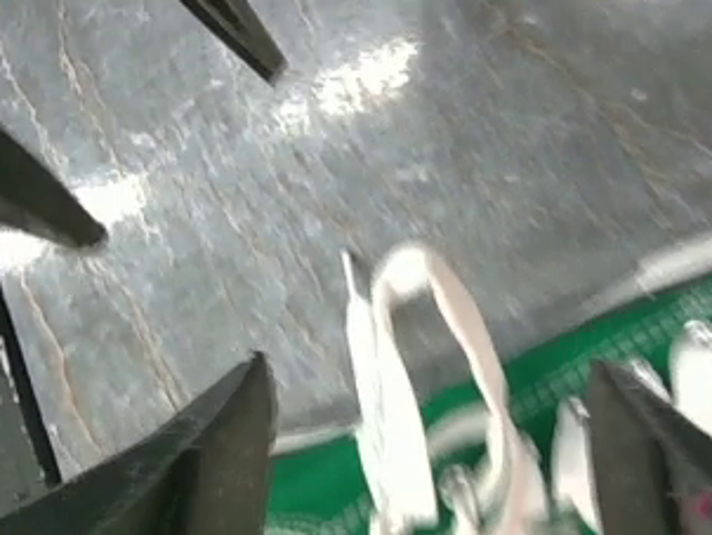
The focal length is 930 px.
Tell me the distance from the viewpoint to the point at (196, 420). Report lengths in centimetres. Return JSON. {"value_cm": 11.9}
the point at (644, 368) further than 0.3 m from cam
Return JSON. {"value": false}
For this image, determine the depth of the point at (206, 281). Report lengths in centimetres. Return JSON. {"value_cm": 32.8}
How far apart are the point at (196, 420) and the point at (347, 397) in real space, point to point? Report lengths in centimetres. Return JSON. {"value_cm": 19.2}
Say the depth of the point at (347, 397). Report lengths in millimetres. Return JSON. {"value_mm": 309}
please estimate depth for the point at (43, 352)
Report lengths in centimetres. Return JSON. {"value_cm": 36.5}
